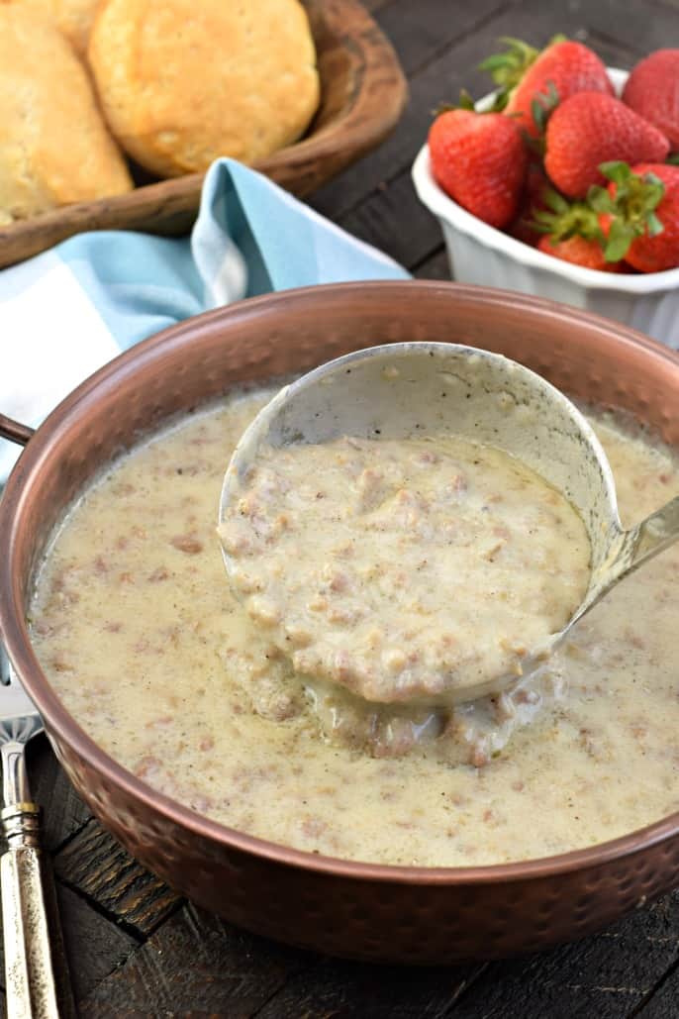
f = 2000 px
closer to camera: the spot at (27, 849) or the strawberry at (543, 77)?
the spot at (27, 849)
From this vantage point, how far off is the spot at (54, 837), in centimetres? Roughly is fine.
56 cm
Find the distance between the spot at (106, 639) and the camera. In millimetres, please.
555 mm
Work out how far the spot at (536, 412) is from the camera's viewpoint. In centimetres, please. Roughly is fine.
58 cm
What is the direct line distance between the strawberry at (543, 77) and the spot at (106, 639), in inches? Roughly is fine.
11 in
